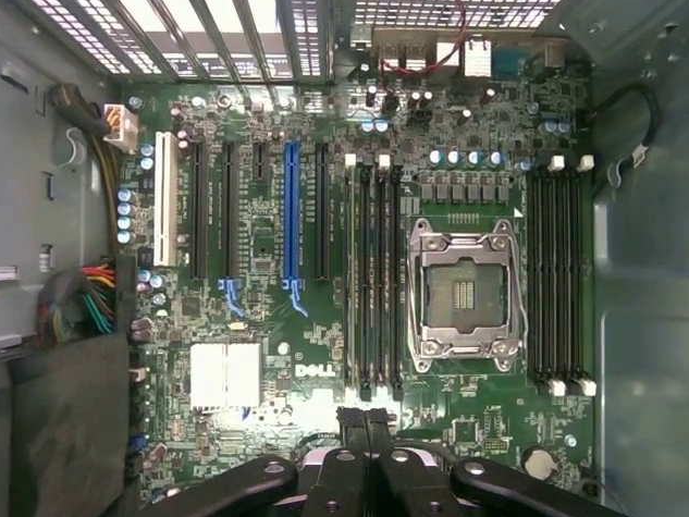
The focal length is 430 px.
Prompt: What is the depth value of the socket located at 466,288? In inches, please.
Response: 11.4

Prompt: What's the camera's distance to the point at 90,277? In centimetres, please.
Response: 24.5

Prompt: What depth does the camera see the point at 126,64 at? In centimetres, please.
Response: 26.5

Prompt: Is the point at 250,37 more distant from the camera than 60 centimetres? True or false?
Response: False

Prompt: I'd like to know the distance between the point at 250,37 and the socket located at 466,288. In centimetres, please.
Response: 20.3

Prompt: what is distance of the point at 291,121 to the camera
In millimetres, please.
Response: 293

